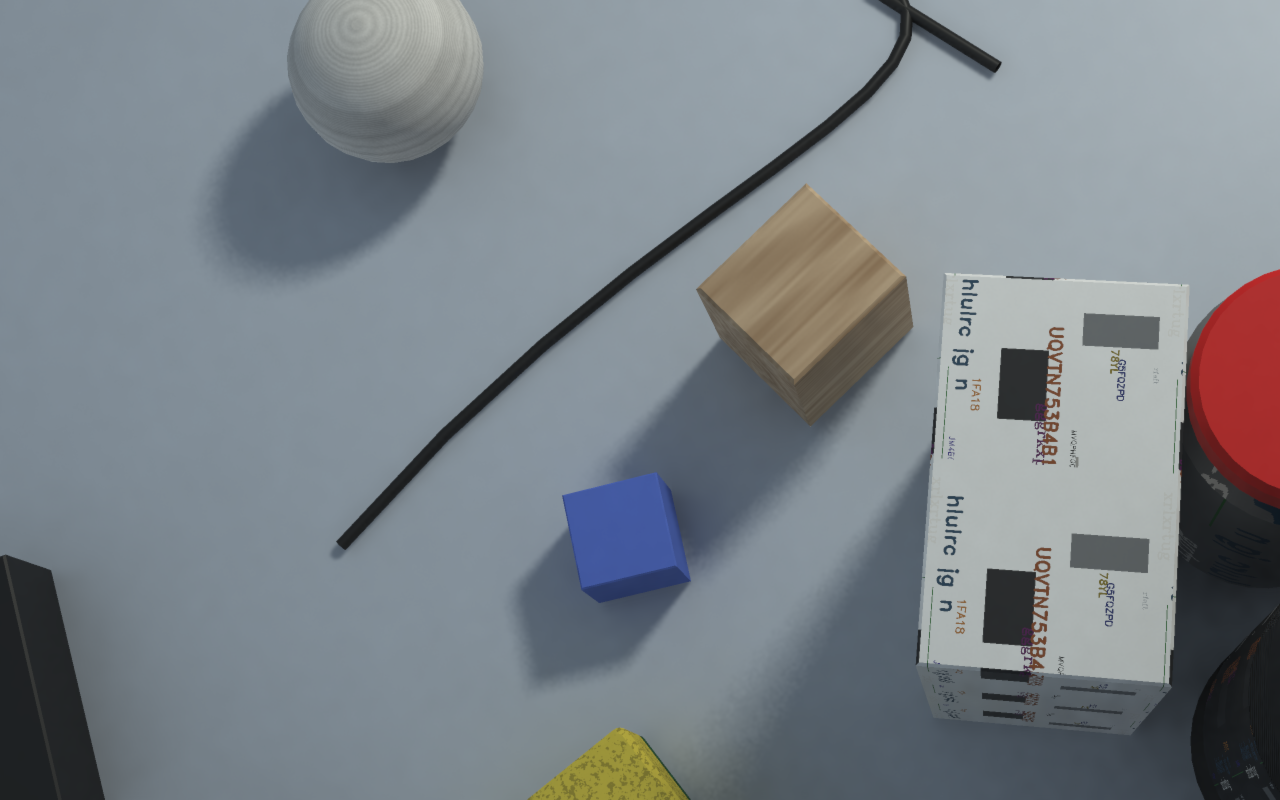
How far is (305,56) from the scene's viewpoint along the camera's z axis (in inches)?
26.38

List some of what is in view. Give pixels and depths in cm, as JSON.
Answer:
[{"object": "block", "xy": [808, 304], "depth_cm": 62.1}, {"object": "box", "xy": [1053, 502], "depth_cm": 49.9}]

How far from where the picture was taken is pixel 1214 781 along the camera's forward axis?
1.913 feet

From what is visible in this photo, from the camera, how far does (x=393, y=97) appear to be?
0.664 m

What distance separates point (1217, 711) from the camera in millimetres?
554

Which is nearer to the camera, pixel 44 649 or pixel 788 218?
pixel 788 218

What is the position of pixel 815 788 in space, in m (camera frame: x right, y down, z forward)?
(0.056, 0.124, 0.645)

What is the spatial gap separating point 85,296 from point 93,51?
3.74 inches

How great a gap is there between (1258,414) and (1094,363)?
0.049 metres

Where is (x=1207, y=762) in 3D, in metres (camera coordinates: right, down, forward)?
(0.164, 0.105, 0.587)

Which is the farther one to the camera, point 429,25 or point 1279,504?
point 429,25

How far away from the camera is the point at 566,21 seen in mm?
723

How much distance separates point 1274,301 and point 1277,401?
0.027 meters

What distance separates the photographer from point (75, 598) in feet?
2.305

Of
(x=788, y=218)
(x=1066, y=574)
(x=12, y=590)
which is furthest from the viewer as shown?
(x=12, y=590)

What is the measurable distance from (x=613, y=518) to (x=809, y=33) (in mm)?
189

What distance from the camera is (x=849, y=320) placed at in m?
0.618

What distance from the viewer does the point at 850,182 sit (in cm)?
69.1
